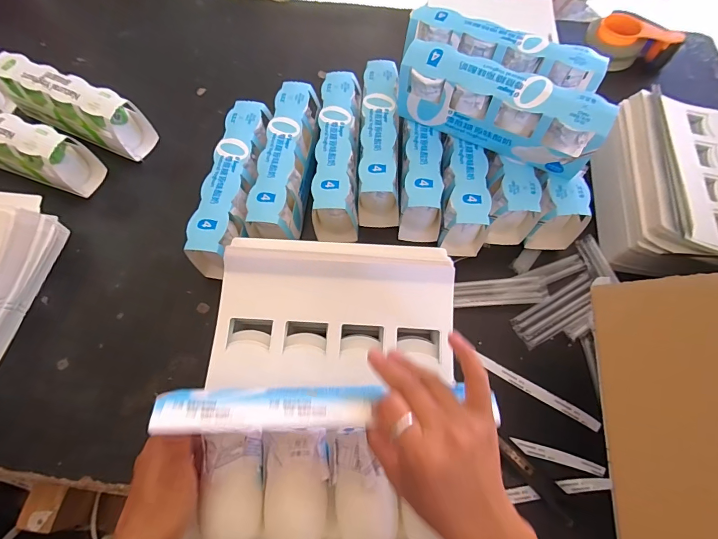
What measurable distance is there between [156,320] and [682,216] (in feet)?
2.40

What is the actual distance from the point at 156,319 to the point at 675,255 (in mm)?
719

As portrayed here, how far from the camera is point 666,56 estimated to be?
72.4cm

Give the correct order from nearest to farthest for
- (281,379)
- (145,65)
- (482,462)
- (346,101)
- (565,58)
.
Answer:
1. (482,462)
2. (281,379)
3. (565,58)
4. (346,101)
5. (145,65)

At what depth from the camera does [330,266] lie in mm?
442

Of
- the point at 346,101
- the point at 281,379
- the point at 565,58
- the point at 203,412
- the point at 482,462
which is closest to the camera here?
the point at 482,462

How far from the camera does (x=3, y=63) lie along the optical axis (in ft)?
2.04

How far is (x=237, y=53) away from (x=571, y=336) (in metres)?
0.81

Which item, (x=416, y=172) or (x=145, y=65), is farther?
(x=145, y=65)

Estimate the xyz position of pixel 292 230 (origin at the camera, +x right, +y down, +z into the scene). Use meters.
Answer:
(-0.098, -0.058, 0.558)

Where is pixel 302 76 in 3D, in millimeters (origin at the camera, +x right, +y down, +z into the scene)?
(-112, -385, 751)

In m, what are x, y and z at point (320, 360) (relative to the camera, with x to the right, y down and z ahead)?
(-0.043, 0.102, 0.422)

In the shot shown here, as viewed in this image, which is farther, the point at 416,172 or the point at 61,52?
the point at 61,52

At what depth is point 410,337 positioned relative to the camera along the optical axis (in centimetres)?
43.8

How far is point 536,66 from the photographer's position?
0.51 metres

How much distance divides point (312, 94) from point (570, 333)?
21.02 inches

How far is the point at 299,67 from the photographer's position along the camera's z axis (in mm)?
754

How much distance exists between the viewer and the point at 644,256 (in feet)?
1.73

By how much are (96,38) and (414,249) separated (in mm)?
838

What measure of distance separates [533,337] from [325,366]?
1.013 feet

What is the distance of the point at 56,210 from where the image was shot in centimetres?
61.2

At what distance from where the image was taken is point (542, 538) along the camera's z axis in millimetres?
447

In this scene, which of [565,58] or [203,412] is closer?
[203,412]
